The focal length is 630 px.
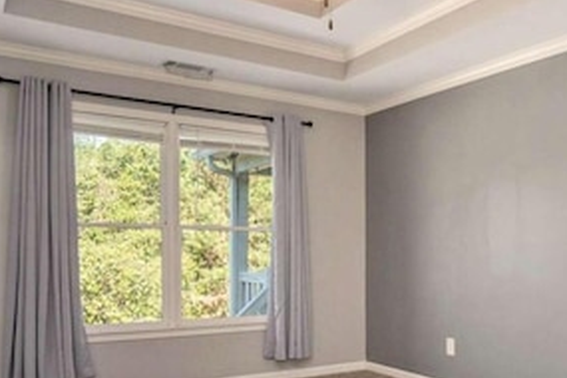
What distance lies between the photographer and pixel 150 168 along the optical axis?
16.0ft

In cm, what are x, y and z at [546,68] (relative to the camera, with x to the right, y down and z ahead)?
(165, -76, 382)

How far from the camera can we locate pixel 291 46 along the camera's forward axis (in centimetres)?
464

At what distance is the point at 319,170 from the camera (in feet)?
17.7

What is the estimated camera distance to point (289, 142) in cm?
516

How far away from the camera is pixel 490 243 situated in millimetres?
4159

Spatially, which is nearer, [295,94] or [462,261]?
[462,261]

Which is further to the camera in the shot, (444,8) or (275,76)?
(275,76)

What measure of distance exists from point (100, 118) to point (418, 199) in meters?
2.36

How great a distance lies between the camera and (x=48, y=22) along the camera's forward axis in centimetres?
402

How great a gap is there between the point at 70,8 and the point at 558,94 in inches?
115

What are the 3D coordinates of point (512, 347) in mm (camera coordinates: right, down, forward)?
(1511, 1045, 3883)

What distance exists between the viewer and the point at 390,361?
16.6ft

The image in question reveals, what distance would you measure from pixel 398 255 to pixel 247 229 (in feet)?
4.06

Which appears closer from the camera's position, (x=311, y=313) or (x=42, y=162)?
(x=42, y=162)

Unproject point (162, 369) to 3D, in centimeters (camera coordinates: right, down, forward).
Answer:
(-86, 132, 468)

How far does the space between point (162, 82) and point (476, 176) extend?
2369 mm

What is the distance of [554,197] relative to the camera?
3690mm

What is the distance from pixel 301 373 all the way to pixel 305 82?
2312 millimetres

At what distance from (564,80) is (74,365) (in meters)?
3.60

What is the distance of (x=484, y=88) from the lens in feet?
14.2
